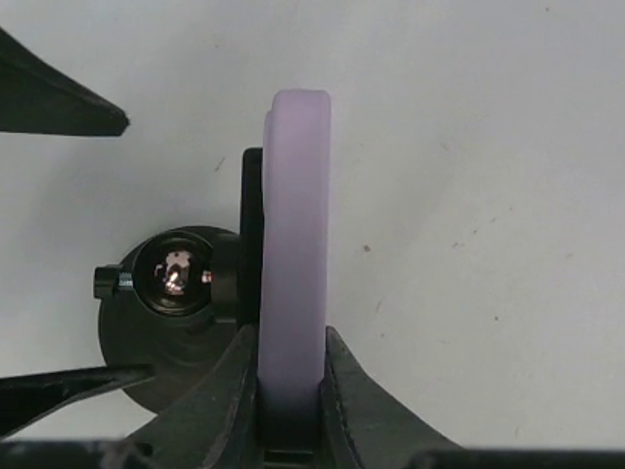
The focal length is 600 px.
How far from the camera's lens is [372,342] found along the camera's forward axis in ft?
1.175

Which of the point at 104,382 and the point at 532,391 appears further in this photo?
the point at 532,391

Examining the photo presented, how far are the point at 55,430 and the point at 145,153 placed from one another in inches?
6.69

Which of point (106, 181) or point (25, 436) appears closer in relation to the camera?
point (25, 436)

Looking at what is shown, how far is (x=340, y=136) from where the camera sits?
15.12 inches

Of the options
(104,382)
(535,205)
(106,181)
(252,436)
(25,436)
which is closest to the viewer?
(252,436)

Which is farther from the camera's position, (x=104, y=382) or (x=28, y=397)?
(x=104, y=382)

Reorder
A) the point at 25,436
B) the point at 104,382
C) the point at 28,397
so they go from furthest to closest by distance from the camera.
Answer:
the point at 25,436 → the point at 104,382 → the point at 28,397

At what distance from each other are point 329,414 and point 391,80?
0.339 m

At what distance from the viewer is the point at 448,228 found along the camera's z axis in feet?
1.250

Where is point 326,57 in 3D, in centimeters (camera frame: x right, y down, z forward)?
(0.9, -11.5, 39.6)

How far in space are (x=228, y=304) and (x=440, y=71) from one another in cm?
28.8

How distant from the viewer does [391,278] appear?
0.369 meters

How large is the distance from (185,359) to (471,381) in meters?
0.171

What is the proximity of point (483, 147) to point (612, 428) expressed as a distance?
0.635 ft

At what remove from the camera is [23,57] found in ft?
0.586

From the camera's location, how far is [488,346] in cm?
36.7

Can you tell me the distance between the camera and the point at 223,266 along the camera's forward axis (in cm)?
17.3

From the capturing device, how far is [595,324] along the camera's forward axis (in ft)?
1.245

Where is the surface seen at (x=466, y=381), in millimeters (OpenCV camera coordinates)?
(93, 89, 360)

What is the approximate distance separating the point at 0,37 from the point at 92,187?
0.191m

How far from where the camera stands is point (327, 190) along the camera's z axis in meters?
0.113

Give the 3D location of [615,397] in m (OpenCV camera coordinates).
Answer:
(0.189, 0.102, 0.370)
